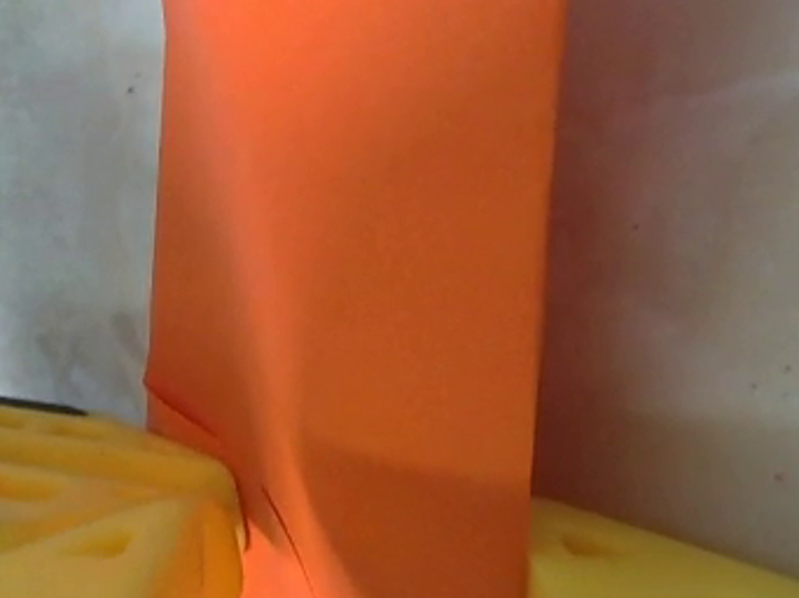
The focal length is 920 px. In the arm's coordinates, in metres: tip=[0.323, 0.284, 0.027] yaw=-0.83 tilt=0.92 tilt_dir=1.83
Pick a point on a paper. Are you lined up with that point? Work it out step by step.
Paper: pixel (367, 92)
Where the gripper would land if lowered vertically: (350, 541)
Offset right in the picture ≈ 0.005 m
Offset up in the picture ≈ 0.046 m
Picture right, in the arm's axes = (cos(yaw), sin(yaw)) = (cos(-0.83), sin(-0.83)) = (0.675, -0.738)
Picture up, in the arm's axes = (-sin(yaw), cos(yaw)) = (0.738, 0.675)
Move = offset right × picture right + offset up × picture up = 0.005 × (0.675, -0.738) + 0.046 × (0.738, 0.675) = (0.037, 0.027) m
New position = tip + move = (0.323, 0.284) + (0.037, 0.027) = (0.360, 0.311) m
Length of the move = √(0.037² + 0.027²) = 0.046 m
Lined up (within 0.02 m)? 0.046 ≥ 0.02, so no
